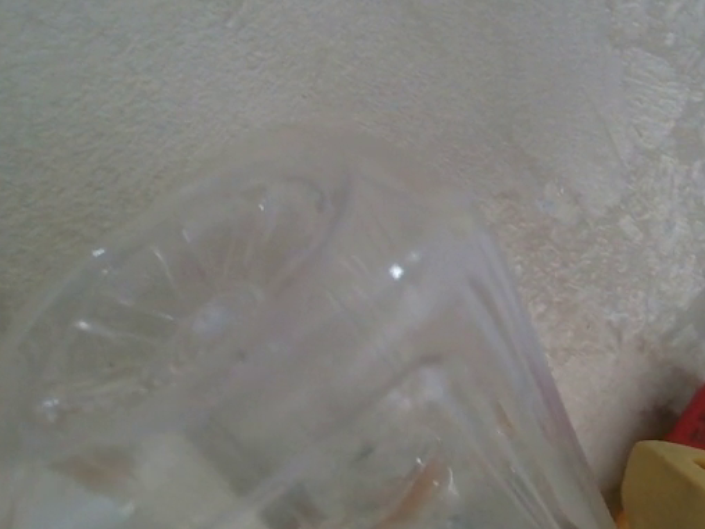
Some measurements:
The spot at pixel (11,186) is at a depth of 3 in.
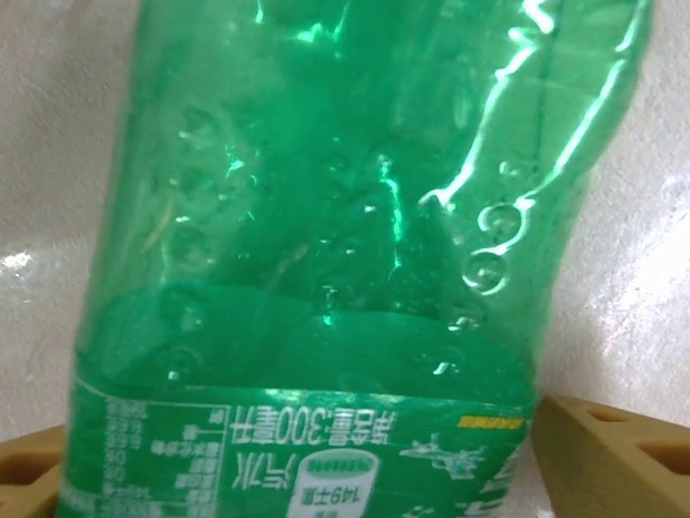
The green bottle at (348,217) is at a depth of 3 in.
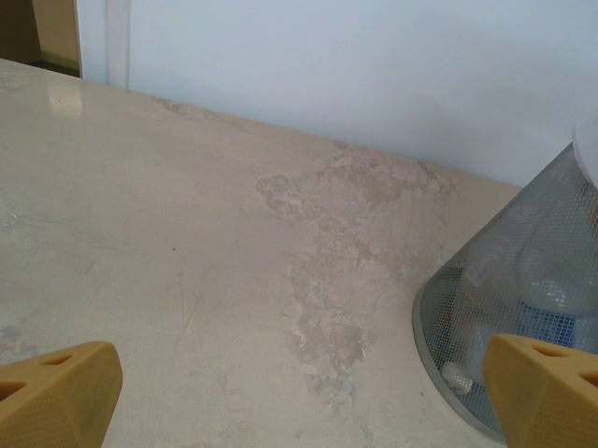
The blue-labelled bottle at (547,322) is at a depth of 11 in.
